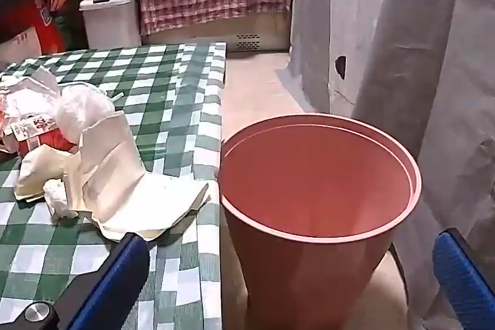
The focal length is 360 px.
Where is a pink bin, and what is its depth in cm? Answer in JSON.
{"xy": [318, 191], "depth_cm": 56.8}
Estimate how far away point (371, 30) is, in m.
0.684
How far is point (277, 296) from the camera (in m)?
0.420
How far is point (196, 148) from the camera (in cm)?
38.0
